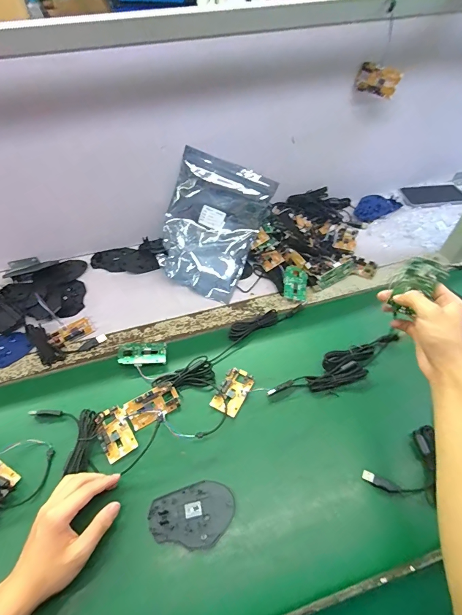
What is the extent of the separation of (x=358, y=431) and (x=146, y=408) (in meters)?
0.325

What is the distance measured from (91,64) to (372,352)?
64.4cm

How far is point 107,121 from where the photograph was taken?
0.608 meters

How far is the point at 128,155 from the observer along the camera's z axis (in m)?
0.668

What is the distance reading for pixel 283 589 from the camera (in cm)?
39.1

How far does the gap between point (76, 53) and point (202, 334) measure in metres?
0.482

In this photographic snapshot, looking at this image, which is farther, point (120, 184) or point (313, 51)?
point (120, 184)

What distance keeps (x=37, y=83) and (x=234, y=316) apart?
0.492 metres

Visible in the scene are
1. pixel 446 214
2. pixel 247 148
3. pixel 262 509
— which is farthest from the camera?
pixel 446 214

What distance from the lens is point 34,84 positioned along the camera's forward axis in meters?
0.522

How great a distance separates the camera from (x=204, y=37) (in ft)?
1.749

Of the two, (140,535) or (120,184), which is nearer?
(140,535)

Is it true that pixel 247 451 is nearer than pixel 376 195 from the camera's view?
Yes

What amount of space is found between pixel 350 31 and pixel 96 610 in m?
0.929

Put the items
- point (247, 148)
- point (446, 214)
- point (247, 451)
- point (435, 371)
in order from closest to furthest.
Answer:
point (435, 371)
point (247, 451)
point (247, 148)
point (446, 214)

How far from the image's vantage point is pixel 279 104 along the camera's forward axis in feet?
2.132

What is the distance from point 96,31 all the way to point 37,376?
0.543m

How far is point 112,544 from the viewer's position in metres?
0.423

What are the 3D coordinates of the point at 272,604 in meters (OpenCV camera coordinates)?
(0.047, 0.339, 0.384)

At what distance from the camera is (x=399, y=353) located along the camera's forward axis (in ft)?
1.867

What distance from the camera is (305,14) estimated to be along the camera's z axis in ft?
1.811

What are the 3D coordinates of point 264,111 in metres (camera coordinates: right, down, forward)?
(0.064, -0.379, 0.653)

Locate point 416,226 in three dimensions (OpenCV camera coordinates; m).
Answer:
(0.456, -0.200, 0.828)
